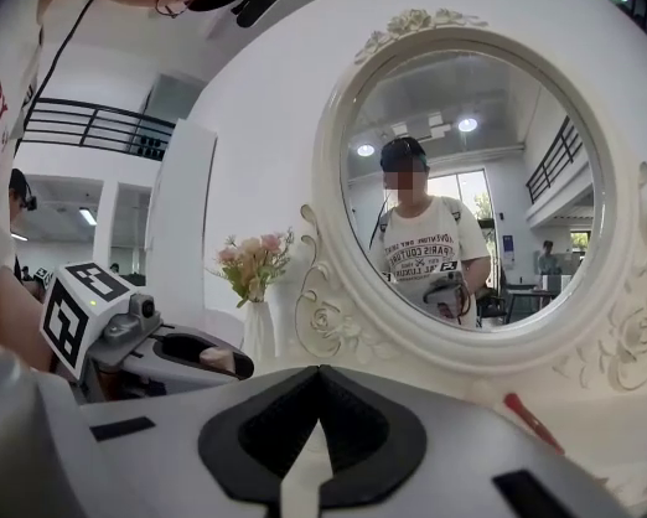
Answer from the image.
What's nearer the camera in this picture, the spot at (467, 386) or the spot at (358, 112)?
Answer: The spot at (467, 386).
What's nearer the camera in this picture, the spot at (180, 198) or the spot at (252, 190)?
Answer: The spot at (252, 190).
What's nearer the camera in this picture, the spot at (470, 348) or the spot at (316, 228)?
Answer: The spot at (470, 348).
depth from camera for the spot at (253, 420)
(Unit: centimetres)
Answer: 4.6 cm.
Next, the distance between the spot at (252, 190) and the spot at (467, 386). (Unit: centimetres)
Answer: 69.9 cm.
